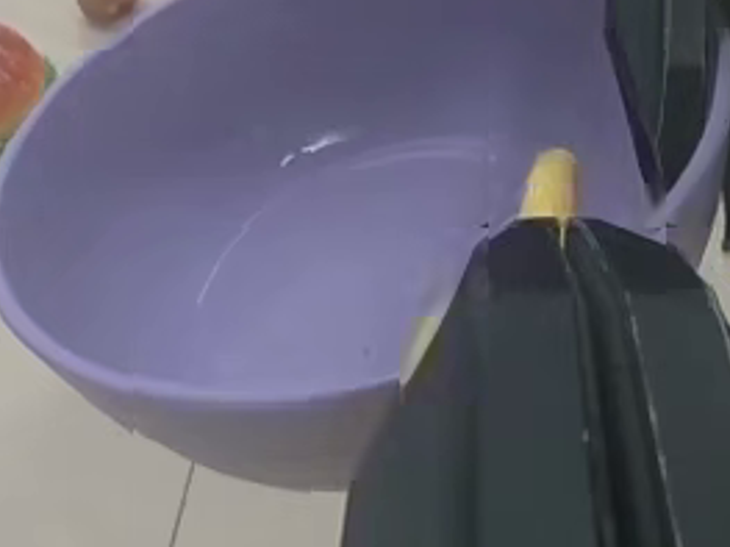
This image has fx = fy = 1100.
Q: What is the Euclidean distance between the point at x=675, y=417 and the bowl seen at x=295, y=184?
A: about 18.0 cm
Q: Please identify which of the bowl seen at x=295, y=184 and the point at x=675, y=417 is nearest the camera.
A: the point at x=675, y=417
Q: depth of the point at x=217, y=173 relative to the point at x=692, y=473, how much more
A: about 17.3 cm
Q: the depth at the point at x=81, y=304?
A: about 19.8 cm
